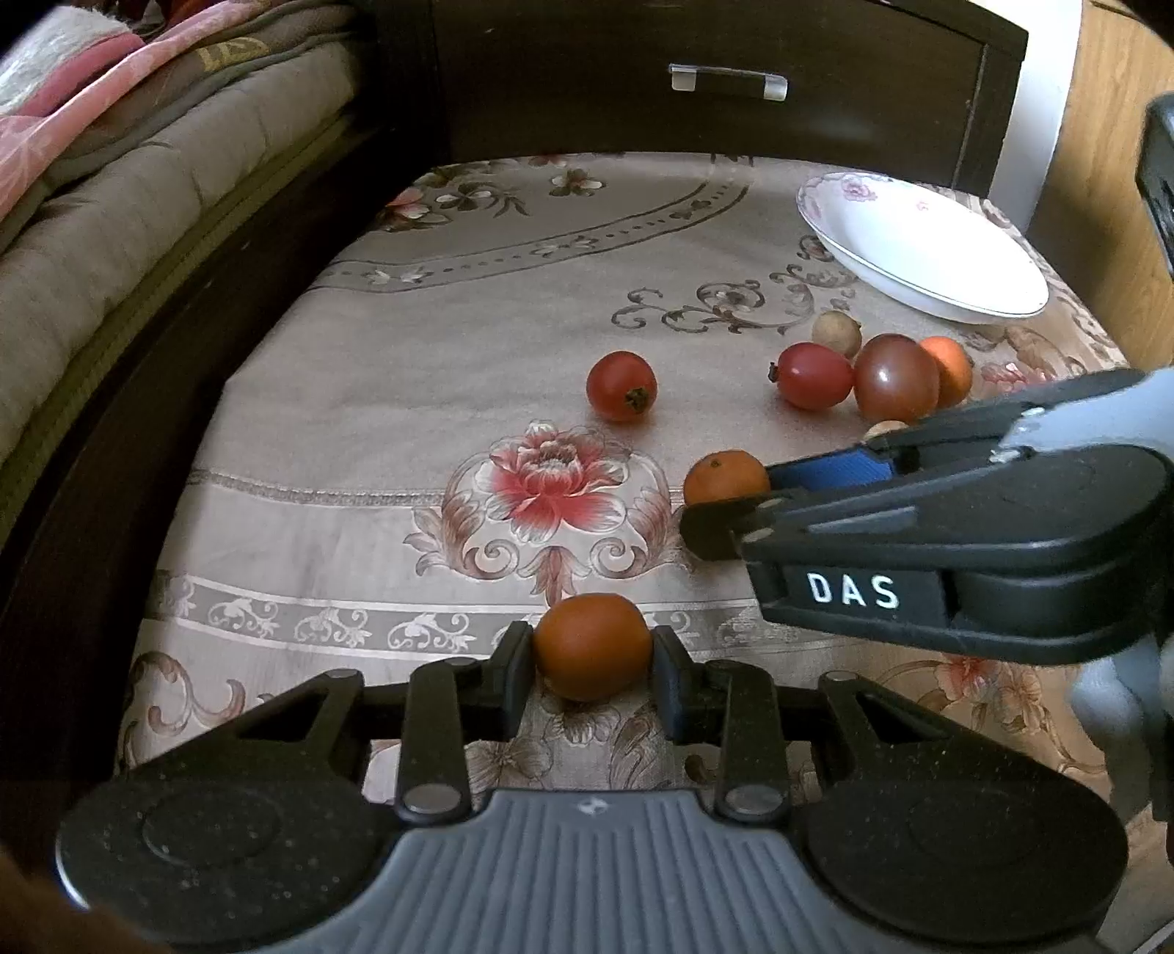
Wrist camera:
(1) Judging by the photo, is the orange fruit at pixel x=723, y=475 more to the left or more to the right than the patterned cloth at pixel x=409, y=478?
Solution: right
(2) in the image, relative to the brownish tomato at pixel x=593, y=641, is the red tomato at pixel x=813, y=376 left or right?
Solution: right
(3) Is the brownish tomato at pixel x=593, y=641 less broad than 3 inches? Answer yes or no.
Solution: yes
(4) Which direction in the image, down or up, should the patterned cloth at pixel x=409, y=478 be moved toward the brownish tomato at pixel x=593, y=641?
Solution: down
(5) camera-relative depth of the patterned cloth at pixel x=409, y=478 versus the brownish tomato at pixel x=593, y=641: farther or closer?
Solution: farther
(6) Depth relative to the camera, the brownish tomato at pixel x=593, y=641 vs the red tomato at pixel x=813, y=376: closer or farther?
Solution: closer
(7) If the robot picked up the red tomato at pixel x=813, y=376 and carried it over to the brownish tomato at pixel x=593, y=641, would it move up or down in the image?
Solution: down
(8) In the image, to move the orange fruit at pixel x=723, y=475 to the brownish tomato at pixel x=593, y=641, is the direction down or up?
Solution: down
